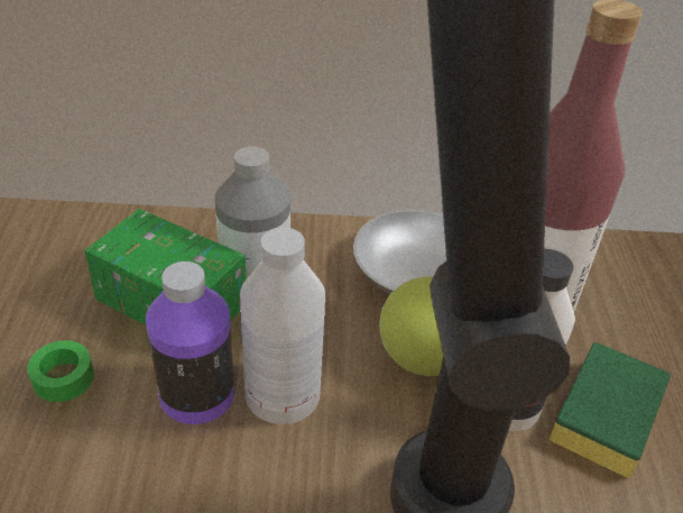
Give me the depth of the bottle at (283,331). [metres] Roughly is fine.
0.53 m.
Measure the straight-line distance from the bottle at (283,331) to the sponge at (610,409). [metres] Roughly is fine.
0.26 m.
Which is farther away in this picture, the sponge at (610,409) or the point at (404,128)?
The point at (404,128).
Need depth of the box at (145,258) from the camera. [metres] Roughly is fine.
0.65 m.
Estimate the camera's range to the point at (102,263). [metres] Roughly is fine.
0.65 m.
Along the viewing direction, how far away is the point at (588,423) (metres)? Roughly is fine.
0.58 m.
I'd like the distance from the camera to the point at (555,427). [metres] Roughly is fine.
0.59 m.
